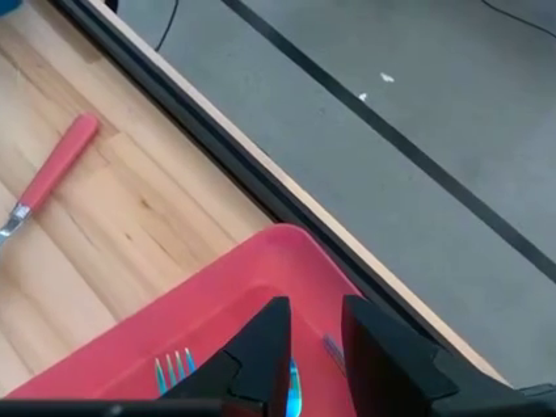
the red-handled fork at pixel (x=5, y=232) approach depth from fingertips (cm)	16.0
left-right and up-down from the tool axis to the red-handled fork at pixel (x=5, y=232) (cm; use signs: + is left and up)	+18.9, -3.7
